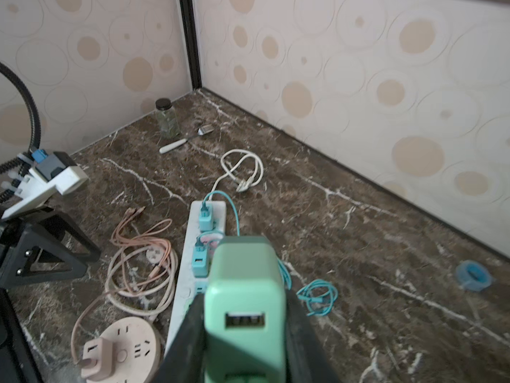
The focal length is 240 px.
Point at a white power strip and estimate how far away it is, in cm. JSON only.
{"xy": [187, 282], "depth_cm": 43.7}
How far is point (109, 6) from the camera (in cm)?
64.4
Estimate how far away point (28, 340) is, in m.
0.40
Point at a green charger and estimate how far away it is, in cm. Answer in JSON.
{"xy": [244, 296], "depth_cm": 7.5}
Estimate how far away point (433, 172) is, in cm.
56.2
